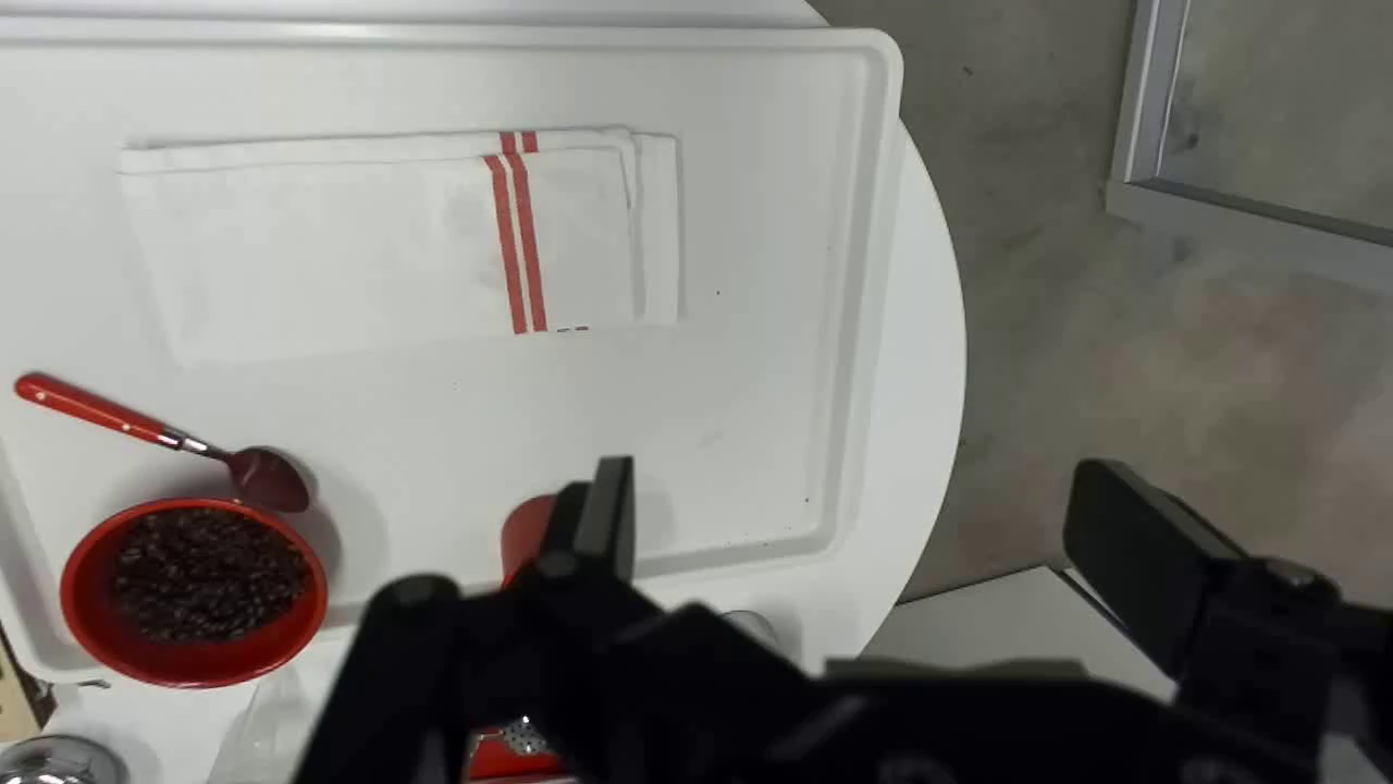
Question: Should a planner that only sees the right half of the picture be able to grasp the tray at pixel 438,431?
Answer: No

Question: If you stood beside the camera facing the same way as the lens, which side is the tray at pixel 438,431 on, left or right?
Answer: Left

